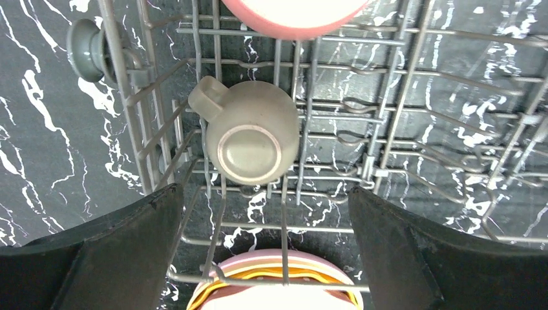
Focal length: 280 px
Question: What's the straight distance from the mug at (x=248, y=111) over to the pink plate at (x=288, y=19) in centimetres?
Answer: 8.1 cm

Question: How wide is the mug at (x=248, y=111) from the gripper's point of view in centimetres?
Answer: 5.9 cm

